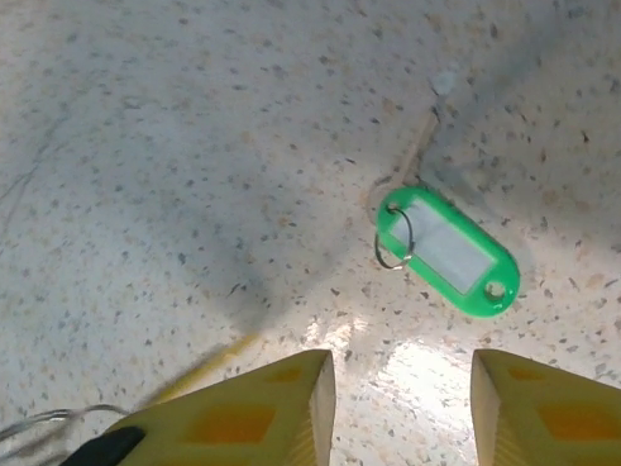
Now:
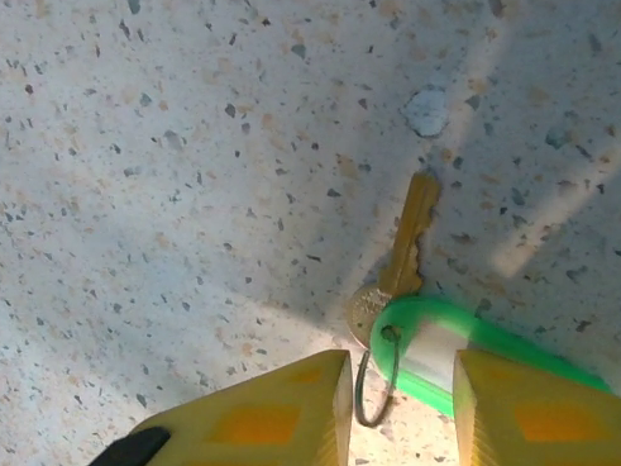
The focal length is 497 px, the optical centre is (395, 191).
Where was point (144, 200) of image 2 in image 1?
[242, 107]
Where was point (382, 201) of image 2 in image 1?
[405, 130]
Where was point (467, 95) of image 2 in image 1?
[469, 75]
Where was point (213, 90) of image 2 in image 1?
[317, 44]
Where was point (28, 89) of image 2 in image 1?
[183, 19]
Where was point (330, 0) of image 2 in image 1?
[406, 9]
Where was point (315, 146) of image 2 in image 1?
[373, 89]
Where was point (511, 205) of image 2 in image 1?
[480, 142]
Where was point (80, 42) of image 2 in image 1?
out of view
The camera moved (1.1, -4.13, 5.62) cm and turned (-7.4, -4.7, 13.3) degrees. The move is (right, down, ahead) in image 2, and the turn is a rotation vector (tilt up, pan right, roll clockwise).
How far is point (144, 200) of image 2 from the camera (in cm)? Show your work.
Same point in image 1: (242, 107)
Lens distortion: small
With the camera's turn undone = (242, 107) rotated by (7.4, 4.7, -13.3) degrees = (259, 76)
Disparity in y = 76 - 200 = -124 px
Pixels from centre = 76 - 191 = -115 px
Depth = (focal length × move down - pixels from centre × move ahead) / disparity = (497 × (-4.13) - (-115) × 5.62) / (-124) = (-2052.61 - (-646.3)) / (-124) = -1406.31 / (-124) = 11.3 cm
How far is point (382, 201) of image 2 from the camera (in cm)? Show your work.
Same point in image 1: (405, 130)
Lens distortion: small
With the camera's turn undone = (405, 130) rotated by (7.4, 4.7, -13.3) degrees = (424, 58)
Disparity in y = 58 - 201 = -143 px
Pixels from centre = 58 - 191 = -133 px
Depth = (focal length × move down - pixels from centre × move ahead) / disparity = (497 × (-4.13) - (-133) × 5.62) / (-143) = (-2052.61 - (-747.46)) / (-143) = -1305.15 / (-143) = 9.1 cm
